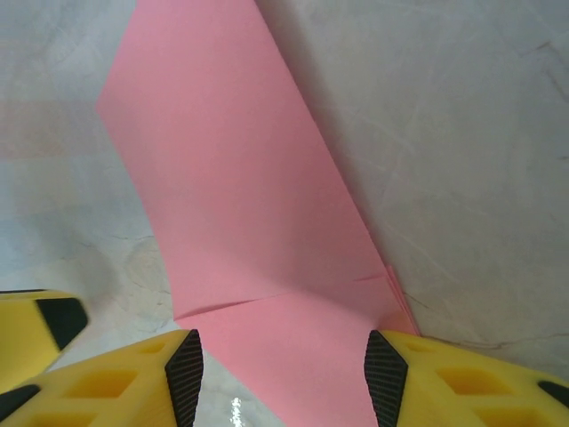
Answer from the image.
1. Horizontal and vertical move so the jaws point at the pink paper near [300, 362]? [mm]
right: 5 mm / down: 20 mm
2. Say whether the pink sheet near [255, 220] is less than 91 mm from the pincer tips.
yes
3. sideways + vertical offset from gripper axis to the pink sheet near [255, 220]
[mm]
left: 9 mm / up: 22 mm
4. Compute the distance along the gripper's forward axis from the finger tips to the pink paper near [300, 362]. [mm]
12 mm
